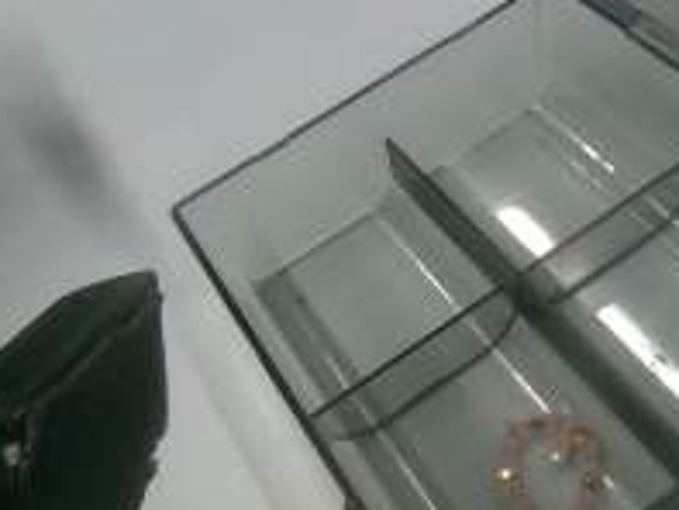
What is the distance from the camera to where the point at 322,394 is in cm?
20.2

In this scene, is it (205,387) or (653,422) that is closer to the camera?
(653,422)

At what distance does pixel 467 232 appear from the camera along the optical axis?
0.201 meters

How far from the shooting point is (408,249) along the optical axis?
0.220 meters

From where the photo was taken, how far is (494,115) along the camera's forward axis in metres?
0.231

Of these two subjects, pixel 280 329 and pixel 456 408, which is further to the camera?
pixel 280 329

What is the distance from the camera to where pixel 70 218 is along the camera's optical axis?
10.38 inches

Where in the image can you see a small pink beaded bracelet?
(553, 480)

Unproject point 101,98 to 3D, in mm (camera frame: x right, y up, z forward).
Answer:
(-92, 61, 297)

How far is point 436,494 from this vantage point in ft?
0.585

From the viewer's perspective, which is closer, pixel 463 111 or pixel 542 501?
pixel 542 501

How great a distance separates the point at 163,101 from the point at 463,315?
0.164m

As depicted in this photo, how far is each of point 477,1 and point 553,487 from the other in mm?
181

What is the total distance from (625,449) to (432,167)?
0.335 ft

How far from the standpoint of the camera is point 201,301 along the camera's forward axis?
9.05 inches

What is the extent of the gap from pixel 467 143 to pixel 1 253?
162 mm

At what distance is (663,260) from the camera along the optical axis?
0.645 ft

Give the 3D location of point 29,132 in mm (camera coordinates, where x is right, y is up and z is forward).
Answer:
(-119, 47, 295)
